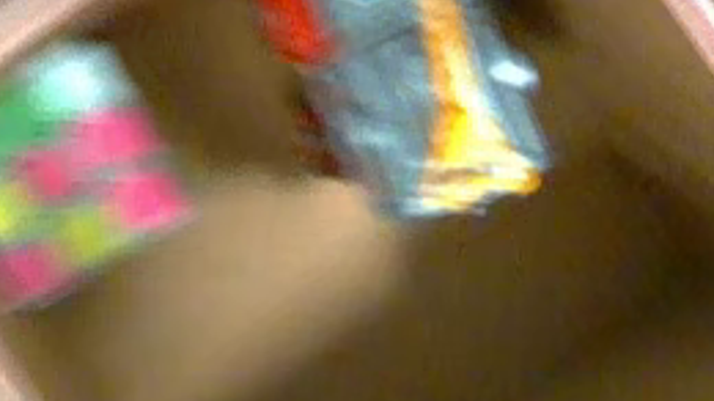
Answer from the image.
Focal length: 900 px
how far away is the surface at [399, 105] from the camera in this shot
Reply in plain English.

0.233 m.

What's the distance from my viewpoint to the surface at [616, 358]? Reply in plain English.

0.306 m from the camera.

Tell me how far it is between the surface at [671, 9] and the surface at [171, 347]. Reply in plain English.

0.185 m

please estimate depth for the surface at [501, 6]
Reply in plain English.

That's 0.312 m.

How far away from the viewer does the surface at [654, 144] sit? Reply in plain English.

About 0.279 m.

